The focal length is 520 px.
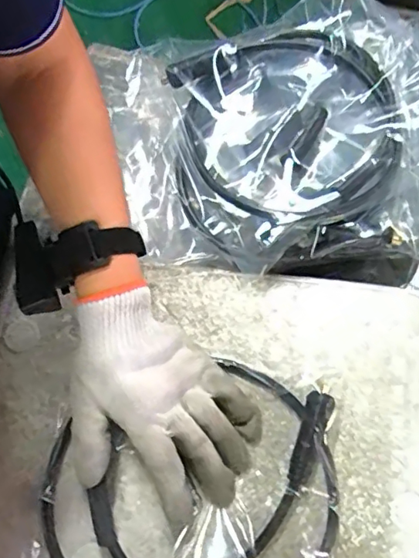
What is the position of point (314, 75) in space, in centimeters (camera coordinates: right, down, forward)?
(10.4, -20.1, 51.9)

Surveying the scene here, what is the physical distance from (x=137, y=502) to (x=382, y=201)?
0.344 metres

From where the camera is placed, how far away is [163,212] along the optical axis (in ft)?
1.717

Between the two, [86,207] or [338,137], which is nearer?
[86,207]

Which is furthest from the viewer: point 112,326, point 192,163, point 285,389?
point 192,163

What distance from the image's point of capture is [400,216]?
48.1 centimetres

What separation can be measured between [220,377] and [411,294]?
0.669ft

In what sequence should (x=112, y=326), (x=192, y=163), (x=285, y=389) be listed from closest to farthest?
(x=112, y=326) < (x=285, y=389) < (x=192, y=163)

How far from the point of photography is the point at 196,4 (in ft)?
5.967

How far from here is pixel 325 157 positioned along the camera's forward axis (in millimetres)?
506

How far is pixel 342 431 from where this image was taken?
0.437m

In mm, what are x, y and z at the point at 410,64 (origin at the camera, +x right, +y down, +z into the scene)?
(196, -209, 508)

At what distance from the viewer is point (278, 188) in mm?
483

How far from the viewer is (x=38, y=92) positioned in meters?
0.385

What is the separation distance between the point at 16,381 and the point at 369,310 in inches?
12.61

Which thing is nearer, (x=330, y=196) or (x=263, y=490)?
(x=263, y=490)

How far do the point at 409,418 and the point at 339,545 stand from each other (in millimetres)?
123

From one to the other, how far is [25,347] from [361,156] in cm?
35.7

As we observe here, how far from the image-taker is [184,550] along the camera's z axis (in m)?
0.395

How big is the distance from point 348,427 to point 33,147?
341 mm

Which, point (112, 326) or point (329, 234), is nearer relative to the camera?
point (112, 326)

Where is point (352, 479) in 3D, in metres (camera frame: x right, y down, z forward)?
(0.120, 0.169, 0.423)

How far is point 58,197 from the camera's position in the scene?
0.406 m
